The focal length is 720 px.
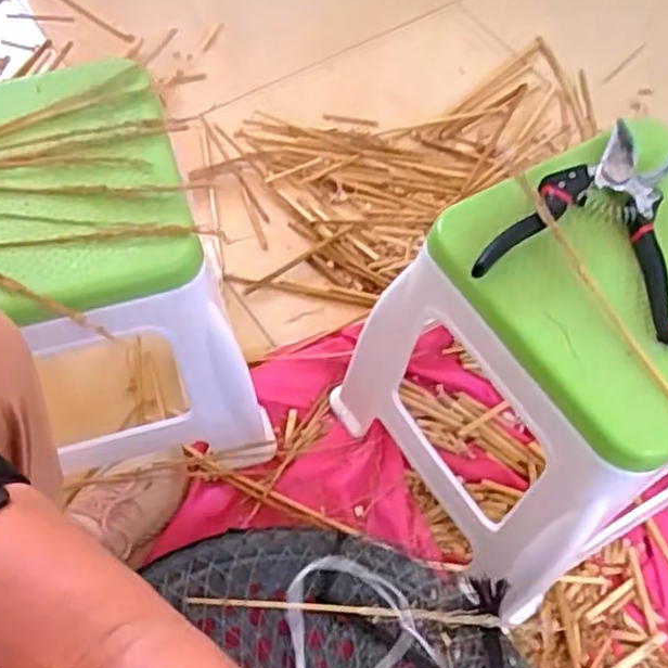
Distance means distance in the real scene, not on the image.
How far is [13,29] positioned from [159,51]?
28.3cm

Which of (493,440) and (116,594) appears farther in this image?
(493,440)

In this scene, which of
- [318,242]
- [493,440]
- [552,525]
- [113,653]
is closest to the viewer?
[113,653]

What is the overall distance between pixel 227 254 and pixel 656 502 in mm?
574

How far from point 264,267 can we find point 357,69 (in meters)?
0.46

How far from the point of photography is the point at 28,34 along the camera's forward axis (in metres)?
1.17

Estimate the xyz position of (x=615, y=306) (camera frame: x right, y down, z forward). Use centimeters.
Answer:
(19.4, -1.8, 51.8)

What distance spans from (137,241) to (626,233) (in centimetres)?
36.1

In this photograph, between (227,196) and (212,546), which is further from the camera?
(227,196)

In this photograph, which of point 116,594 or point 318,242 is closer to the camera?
point 116,594

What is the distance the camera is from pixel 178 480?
74.8 centimetres

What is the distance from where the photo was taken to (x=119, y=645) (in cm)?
22.2

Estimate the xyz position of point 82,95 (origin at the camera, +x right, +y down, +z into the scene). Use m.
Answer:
(-0.208, -0.195, 0.602)

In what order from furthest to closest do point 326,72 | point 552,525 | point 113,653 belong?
point 326,72, point 552,525, point 113,653

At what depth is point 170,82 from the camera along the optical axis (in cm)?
109.0

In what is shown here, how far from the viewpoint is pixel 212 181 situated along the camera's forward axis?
3.292ft

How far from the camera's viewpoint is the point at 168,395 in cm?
89.5

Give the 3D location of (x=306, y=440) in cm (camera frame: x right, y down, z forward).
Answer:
(-3.2, 12.1, 80.5)

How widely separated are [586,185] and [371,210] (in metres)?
0.45

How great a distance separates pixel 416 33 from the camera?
121.8cm

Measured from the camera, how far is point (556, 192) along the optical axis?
552mm

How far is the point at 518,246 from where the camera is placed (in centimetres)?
54.1

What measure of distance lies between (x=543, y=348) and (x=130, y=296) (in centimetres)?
30.0
